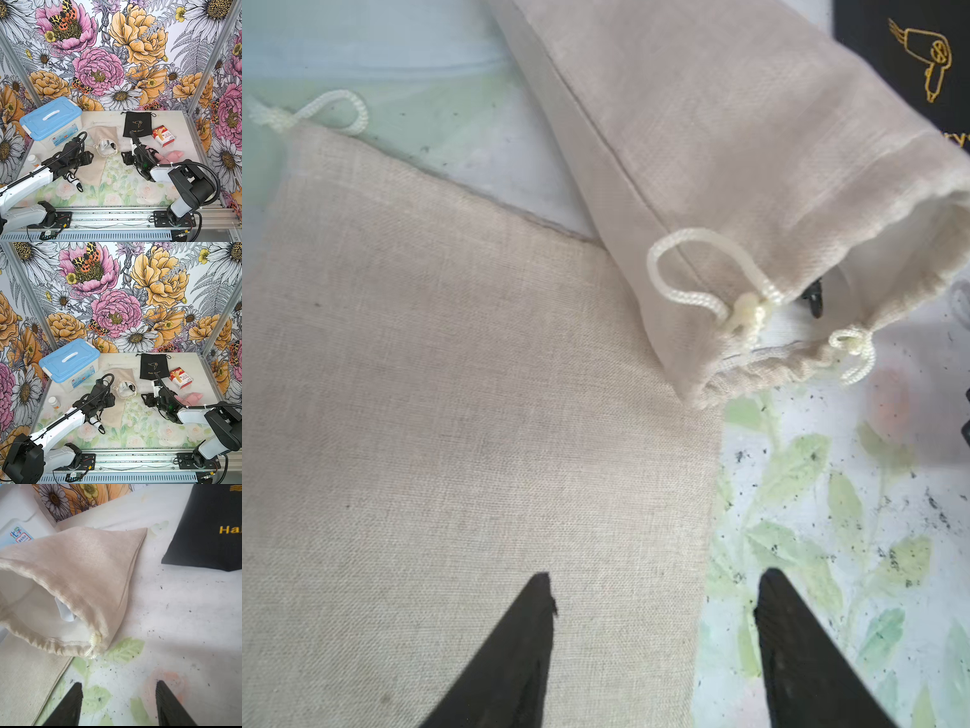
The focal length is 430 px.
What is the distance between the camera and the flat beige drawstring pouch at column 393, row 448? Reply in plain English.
The camera is 18.2 cm from the flat beige drawstring pouch at column 393, row 448.
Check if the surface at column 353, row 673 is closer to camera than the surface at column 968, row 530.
Yes.
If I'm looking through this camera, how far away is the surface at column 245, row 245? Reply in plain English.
I'd estimate 18.2 cm.
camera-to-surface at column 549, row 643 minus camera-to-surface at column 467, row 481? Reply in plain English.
Looks like -9.1 cm.
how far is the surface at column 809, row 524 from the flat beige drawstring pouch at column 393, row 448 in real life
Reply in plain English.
Estimated: 21.0 cm.
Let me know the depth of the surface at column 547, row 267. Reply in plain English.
About 20.6 cm from the camera.
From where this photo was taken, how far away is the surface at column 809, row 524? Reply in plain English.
Looks like 23.2 cm.
